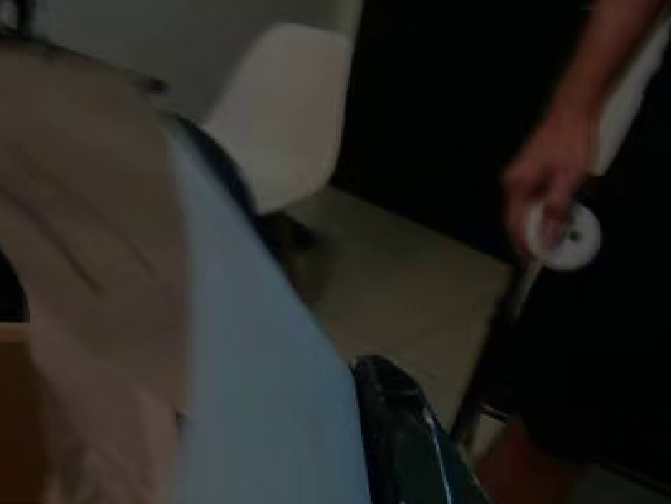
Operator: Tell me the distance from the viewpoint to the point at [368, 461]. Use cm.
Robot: Its depth is about 7.7cm.
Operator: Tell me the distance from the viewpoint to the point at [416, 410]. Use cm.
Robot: Its depth is about 8.0cm.
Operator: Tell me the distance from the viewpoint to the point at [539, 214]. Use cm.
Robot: Its depth is about 65.4cm.
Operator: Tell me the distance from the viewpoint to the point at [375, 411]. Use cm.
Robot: Its depth is about 8.1cm.
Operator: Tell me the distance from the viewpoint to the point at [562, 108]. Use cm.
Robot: Its depth is about 65.5cm.
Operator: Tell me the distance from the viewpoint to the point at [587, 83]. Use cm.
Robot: Its depth is about 64.6cm.
